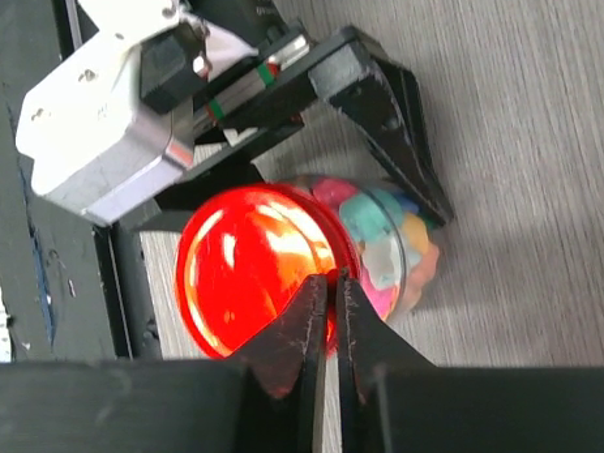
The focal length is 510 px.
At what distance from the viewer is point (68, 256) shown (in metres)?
0.39

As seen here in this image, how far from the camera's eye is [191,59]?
13.1 cm

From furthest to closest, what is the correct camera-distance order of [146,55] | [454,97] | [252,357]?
[454,97] > [146,55] > [252,357]

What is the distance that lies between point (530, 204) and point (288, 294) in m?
0.15

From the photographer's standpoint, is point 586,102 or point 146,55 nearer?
point 146,55

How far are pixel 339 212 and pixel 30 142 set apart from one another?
0.11 m

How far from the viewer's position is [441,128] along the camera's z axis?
0.864 ft

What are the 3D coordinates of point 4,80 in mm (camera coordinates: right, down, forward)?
(-227, -112, 407)

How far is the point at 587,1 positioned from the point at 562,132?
6.1cm

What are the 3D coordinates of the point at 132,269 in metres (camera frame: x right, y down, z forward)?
(-0.124, 0.032, 0.384)

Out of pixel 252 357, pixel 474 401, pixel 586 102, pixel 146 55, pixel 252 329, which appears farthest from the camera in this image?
pixel 586 102

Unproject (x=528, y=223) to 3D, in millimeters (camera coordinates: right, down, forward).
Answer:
(113, -1, 246)

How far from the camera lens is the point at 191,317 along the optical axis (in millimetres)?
171

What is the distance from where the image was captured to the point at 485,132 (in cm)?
25.3

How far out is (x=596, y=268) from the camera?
0.764ft

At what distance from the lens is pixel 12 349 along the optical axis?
420mm

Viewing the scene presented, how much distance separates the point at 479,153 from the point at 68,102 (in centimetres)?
19.0

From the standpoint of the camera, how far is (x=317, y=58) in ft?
0.56

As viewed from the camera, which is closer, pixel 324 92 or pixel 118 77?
pixel 118 77

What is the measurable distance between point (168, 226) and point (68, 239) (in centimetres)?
20.0

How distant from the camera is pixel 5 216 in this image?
16.34 inches

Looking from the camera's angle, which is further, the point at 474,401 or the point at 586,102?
the point at 586,102

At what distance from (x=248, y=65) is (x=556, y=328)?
19.0 cm
